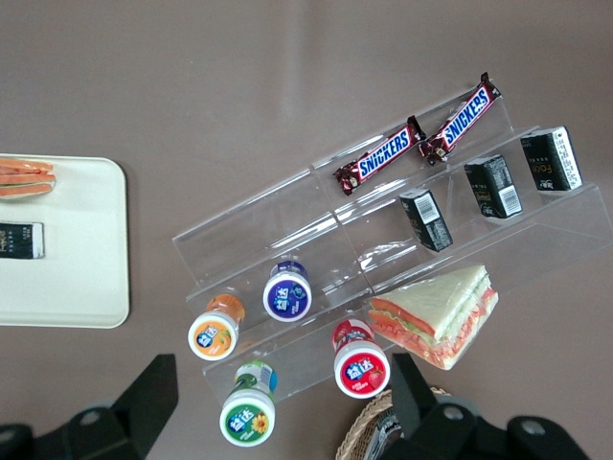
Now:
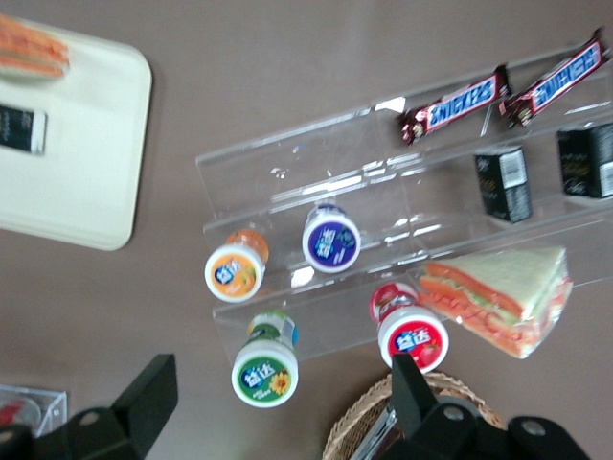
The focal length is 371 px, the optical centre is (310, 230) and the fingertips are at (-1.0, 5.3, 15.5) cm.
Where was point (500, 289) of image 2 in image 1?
[421, 316]
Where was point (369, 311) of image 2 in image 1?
[331, 347]
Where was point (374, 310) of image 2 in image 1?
[334, 346]
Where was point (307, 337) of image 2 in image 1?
[286, 378]
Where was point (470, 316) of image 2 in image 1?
[407, 340]
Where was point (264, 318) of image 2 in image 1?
[245, 369]
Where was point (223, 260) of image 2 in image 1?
[201, 327]
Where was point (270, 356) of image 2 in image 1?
[247, 403]
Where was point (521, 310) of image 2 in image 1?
[434, 332]
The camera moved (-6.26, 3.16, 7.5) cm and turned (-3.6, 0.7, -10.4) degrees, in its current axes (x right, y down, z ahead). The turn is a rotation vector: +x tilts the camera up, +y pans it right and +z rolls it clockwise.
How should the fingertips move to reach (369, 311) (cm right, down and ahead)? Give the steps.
Match in image 1: (331, 347)
Lens distortion: small
Without the rotation = (331, 347) rotated by (3.6, -0.7, 10.4) degrees = (307, 323)
Parallax in x = 307 - 369 = -62 px
Pixels from centre = 307 - 310 = -3 px
Depth = (focal length * move right - pixels from centre * move ahead) / parallax = (371 * (-6.26) - (-3) * 7.5) / (-62) = (-2322.46 - (-22.5)) / (-62) = -2299.96 / (-62) = 37.1 cm
Right of the camera = (x - centre x) * depth / focal length = (369 - 310) * 37.1 / 371 = 5.9 cm
Down from the camera = (y - centre y) * depth / focal length = (311 - 230) * 37.1 / 371 = 8.1 cm
From the fingertips = (right, down, depth) - fingertips = (5.9, 8.1, 37.1) - (-1.0, 5.3, 15.5) = (6.9, 2.8, 21.6) cm
Between the fingers? no
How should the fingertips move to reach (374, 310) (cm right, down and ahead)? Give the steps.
Match in image 1: (334, 346)
Lens distortion: small
Without the rotation = (334, 346) rotated by (3.6, -0.7, 10.4) degrees = (310, 323)
Parallax in x = 310 - 374 = -64 px
Pixels from centre = 310 - 310 = 0 px
Depth = (focal length * move right - pixels from centre * move ahead) / parallax = (371 * (-6.26) - 0 * 7.5) / (-64) = (-2322.46 - 0) / (-64) = -2322.46 / (-64) = 36.3 cm
Right of the camera = (x - centre x) * depth / focal length = (374 - 310) * 36.3 / 371 = 6.3 cm
Down from the camera = (y - centre y) * depth / focal length = (310 - 230) * 36.3 / 371 = 7.8 cm
From the fingertips = (right, down, depth) - fingertips = (6.3, 7.8, 36.3) - (-1.0, 5.3, 15.5) = (7.3, 2.5, 20.8) cm
Between the fingers? no
